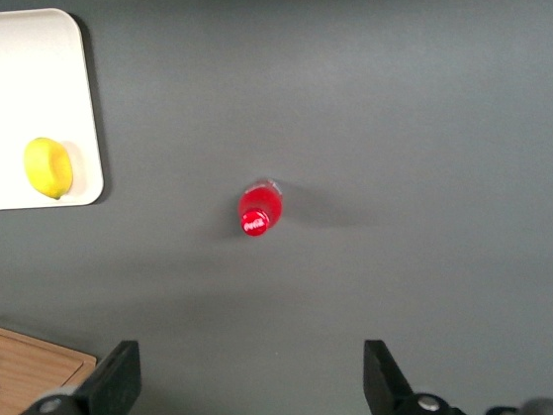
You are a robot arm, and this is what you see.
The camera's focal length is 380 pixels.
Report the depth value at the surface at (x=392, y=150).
54.0 centimetres
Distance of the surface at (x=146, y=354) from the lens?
59.9 centimetres
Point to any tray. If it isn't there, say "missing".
(x=11, y=88)
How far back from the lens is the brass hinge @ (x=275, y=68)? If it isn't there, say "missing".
missing
